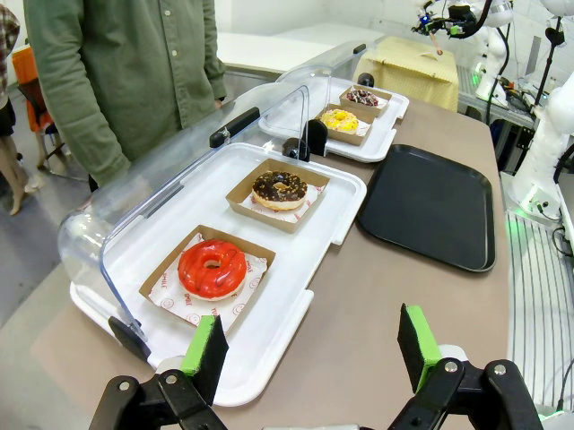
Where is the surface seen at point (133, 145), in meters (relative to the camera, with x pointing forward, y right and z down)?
(0.595, -0.310, -0.150)

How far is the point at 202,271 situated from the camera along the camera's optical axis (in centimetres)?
41.5

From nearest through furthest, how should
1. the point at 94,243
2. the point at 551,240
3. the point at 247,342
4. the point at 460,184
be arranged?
the point at 94,243 < the point at 247,342 < the point at 460,184 < the point at 551,240

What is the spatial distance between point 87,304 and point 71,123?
30.5 centimetres

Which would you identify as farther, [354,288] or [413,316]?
[354,288]

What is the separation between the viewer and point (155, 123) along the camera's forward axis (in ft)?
1.961

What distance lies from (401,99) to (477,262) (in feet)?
2.084

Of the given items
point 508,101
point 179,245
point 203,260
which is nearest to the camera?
point 203,260

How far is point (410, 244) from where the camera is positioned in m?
0.514

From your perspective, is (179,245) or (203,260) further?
(179,245)

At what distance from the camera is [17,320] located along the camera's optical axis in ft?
4.097

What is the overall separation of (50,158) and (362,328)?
2856 millimetres

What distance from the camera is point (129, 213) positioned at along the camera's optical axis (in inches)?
10.78

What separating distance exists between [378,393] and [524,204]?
0.814 meters

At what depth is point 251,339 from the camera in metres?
0.381

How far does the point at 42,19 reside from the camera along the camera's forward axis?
0.346 meters

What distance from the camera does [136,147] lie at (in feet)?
1.978

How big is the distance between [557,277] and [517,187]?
0.322 m

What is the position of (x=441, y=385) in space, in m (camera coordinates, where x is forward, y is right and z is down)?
(0.080, 0.046, 0.049)

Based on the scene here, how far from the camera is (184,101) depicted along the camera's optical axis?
2.047 feet

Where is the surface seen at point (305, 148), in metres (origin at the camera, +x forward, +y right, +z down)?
(0.615, 0.036, -0.138)

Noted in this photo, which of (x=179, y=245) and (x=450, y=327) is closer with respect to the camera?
(x=450, y=327)

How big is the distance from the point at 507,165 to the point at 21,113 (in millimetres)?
5096
